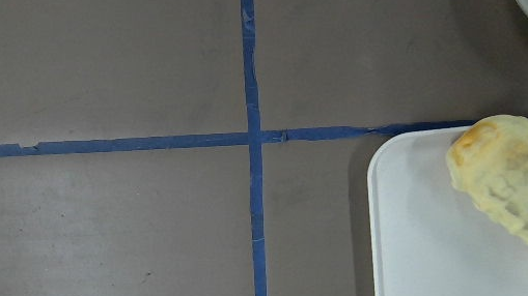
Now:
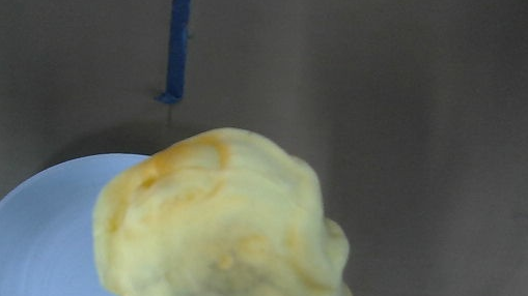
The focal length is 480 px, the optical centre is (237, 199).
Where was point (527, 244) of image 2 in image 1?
[218, 73]
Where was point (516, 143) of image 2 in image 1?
out of view
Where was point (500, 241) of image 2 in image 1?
[197, 74]
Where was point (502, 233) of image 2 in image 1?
[197, 67]
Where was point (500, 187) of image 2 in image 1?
[186, 31]
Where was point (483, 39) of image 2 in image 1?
out of view
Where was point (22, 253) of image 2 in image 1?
out of view
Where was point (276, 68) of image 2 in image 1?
out of view
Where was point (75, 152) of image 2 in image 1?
out of view
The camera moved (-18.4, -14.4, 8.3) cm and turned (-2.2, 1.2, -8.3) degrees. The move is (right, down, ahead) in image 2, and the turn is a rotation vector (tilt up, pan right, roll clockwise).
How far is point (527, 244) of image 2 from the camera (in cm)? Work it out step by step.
Same point in image 1: (218, 73)
Lens distortion: small
Without the rotation = (218, 73) rotated by (2.2, -1.2, 8.3) degrees = (228, 51)
Parallax in x = 228 - 527 = -299 px
Pixels from centre = 228 - 237 = -9 px
Depth = (focal length * move right - pixels from centre * move ahead) / parallax = (480 * (-18.4) - (-9) * 8.3) / (-299) = (-8832 - (-74.7)) / (-299) = -8757.3 / (-299) = 29.3 cm
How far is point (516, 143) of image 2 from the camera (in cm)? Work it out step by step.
Same point in image 1: out of view, so can't triangulate
Depth by eye ~ 27.9 cm
